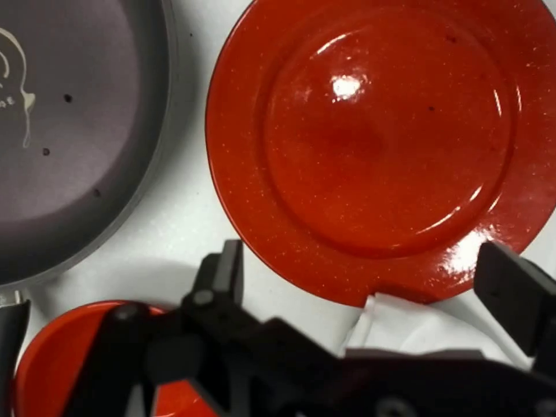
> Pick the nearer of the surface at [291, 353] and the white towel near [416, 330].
surface at [291, 353]
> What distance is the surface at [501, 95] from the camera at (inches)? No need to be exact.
12
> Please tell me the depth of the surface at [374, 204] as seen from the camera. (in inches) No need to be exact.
13
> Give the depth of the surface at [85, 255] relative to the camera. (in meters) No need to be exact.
0.27
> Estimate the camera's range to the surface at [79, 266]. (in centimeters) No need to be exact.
34
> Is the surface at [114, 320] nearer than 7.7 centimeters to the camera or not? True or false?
False
